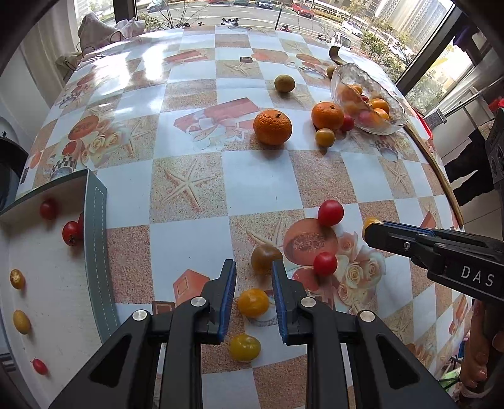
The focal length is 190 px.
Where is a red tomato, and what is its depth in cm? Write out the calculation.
Pixel: (331, 212)
Edge pixels: (330, 199), (330, 226)
Size in the image = 226 - 199 = 27 px
Physical size: about 2.2 cm
Depth = focal length * physical size / size in the image = 190 * 2.2 / 27 = 15.5 cm
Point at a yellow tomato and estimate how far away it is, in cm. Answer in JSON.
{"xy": [252, 301], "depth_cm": 12.3}
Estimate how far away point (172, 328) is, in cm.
6.1
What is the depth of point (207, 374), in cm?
11.2
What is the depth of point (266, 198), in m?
0.166
